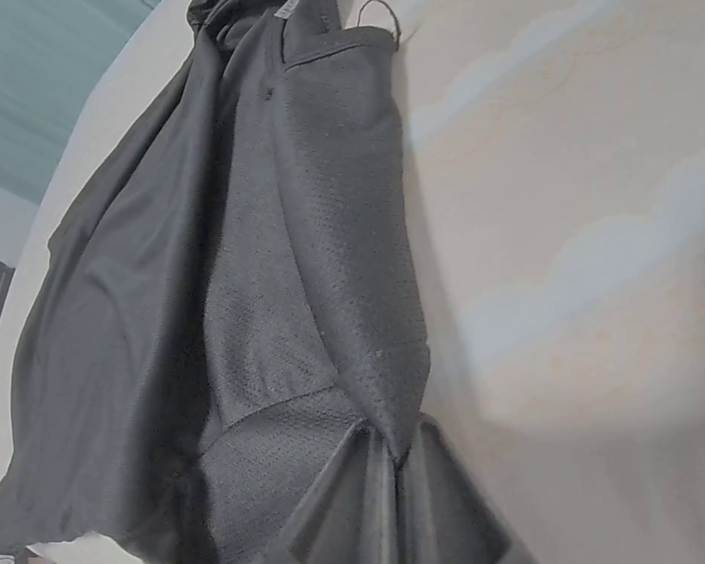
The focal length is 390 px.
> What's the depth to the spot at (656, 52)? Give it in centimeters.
7.7
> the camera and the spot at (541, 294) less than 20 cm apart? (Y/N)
Y
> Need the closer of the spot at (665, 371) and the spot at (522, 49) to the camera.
spot at (665, 371)
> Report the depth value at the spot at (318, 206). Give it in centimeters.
11.3
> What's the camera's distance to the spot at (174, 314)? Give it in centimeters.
15.6
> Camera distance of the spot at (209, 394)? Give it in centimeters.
15.0
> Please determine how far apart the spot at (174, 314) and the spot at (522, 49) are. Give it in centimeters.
16.6
